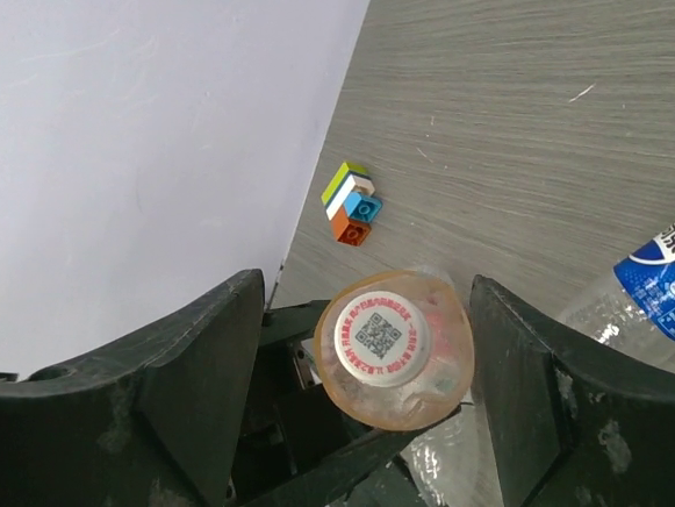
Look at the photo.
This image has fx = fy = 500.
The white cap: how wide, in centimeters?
3.1

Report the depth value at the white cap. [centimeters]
15.9

